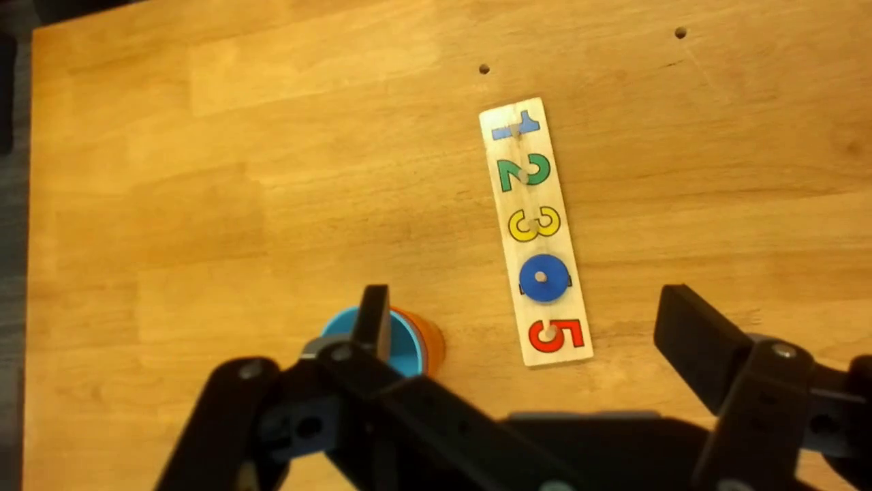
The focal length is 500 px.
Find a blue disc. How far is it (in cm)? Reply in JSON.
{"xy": [546, 290], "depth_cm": 39.5}
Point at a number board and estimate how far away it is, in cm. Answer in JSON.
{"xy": [522, 166], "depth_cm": 41.7}
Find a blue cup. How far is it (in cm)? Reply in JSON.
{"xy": [407, 359], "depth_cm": 39.0}
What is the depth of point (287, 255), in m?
0.478
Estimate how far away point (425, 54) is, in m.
0.460
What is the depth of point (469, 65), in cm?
44.8
